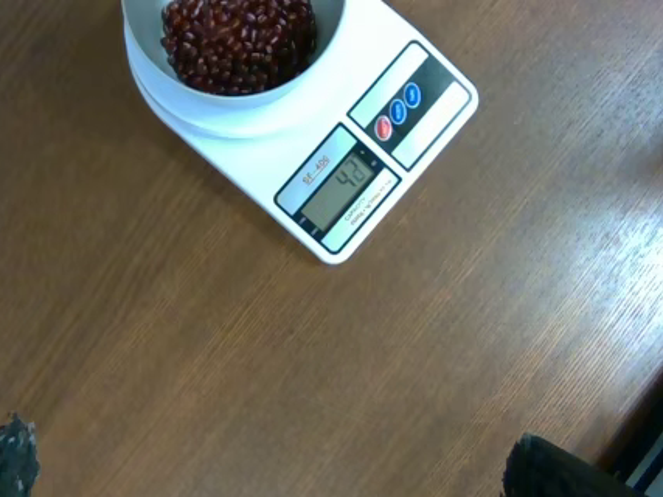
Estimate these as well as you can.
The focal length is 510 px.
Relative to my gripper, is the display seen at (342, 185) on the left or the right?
right
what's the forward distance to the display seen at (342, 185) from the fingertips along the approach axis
25.1 centimeters
